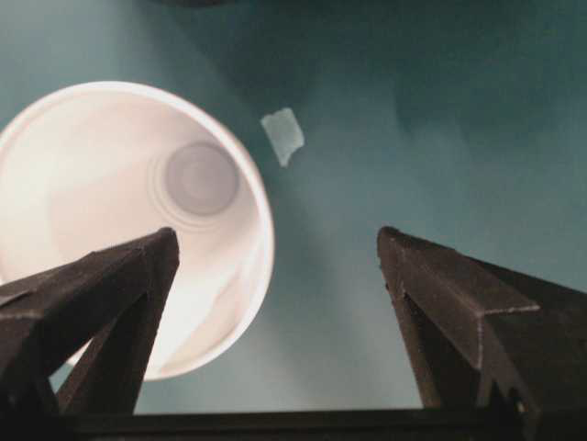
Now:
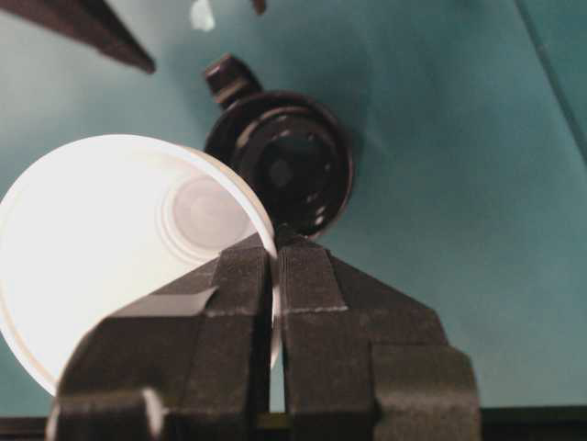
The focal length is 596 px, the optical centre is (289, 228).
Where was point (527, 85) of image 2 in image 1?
out of view
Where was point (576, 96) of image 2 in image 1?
out of view
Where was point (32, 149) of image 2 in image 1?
out of view
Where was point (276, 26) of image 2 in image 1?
out of view
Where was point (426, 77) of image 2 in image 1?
out of view
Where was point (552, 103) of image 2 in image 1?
out of view
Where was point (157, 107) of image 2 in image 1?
out of view
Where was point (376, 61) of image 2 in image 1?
out of view
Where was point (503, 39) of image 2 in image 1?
out of view
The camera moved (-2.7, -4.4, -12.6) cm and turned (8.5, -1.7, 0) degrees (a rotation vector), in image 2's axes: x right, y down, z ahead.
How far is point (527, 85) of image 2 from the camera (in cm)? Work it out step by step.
Same point in image 1: out of view, so can't triangulate
Estimated depth ≈ 31.6 cm
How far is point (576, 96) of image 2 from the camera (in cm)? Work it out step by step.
Same point in image 1: out of view, so can't triangulate
Estimated depth ≈ 31.3 cm
